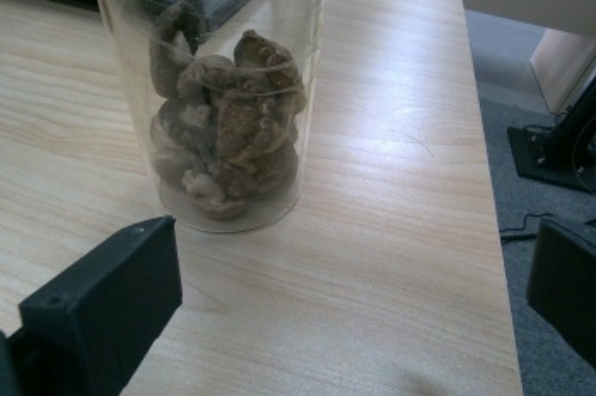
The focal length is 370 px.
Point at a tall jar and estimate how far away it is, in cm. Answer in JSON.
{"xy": [217, 55], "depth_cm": 10.1}
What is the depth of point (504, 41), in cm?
206.7
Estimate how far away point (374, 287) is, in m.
0.139
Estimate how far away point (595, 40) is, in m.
1.453
